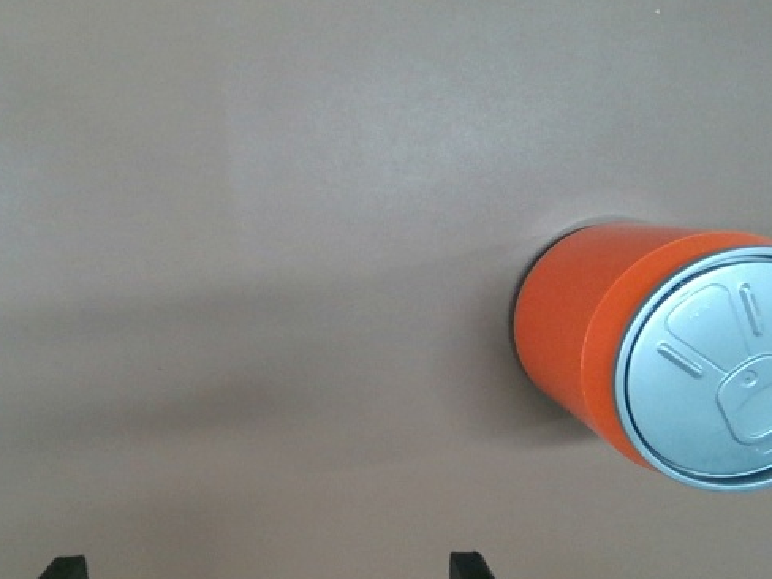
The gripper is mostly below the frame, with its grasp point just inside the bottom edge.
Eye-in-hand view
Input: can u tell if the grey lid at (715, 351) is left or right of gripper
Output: right
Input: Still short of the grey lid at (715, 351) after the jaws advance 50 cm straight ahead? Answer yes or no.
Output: no
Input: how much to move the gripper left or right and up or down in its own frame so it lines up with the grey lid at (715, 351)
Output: right by 27.7 cm, up by 2.4 cm
